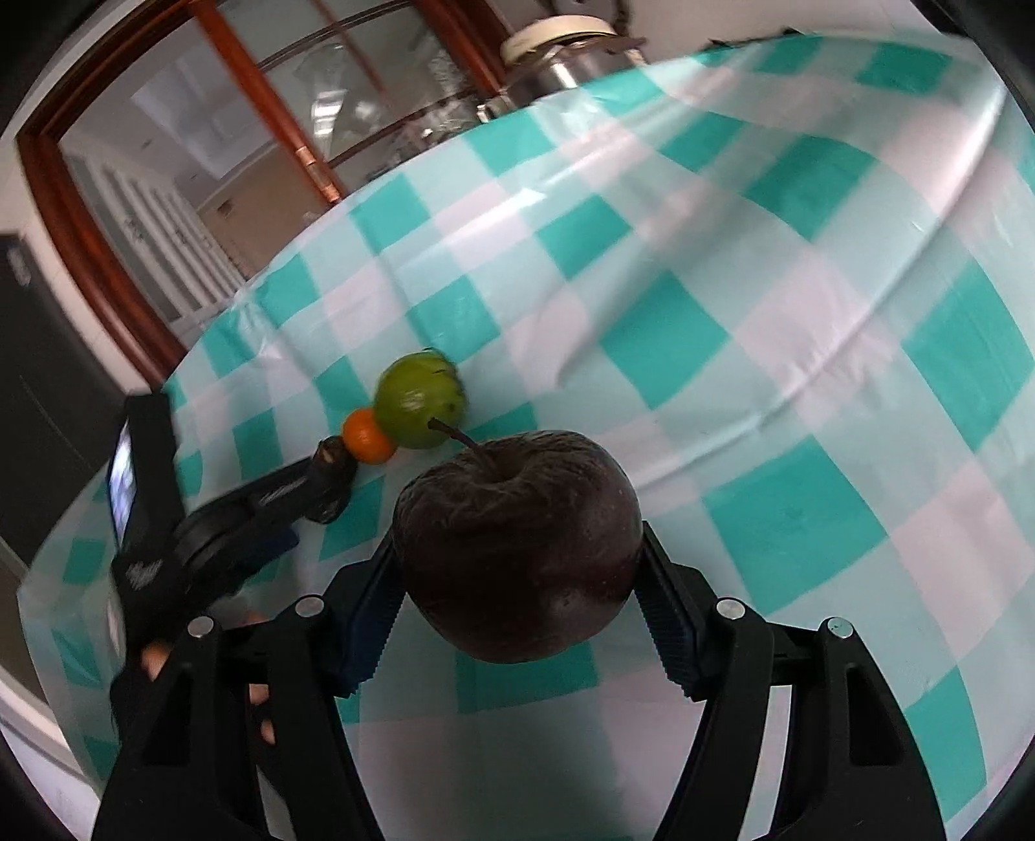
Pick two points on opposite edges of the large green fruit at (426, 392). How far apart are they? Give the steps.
Physical size ≈ 5.9 cm
Edges: (388, 435), (452, 364)
Apparent size = √((452 − 388)² + (435 − 364)²) = 96 px
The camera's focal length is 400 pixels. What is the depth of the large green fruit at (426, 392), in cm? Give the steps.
Depth = focal length × physical size / apparent size = 400 × 5.9 / 96 = 24.6 cm
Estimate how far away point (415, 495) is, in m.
0.10
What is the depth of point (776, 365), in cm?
14.4
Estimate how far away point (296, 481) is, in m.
0.17
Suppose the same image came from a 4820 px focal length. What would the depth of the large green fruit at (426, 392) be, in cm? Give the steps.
Depth = focal length × physical size / apparent size = 4820 × 5.9 / 96 = 296.2 cm
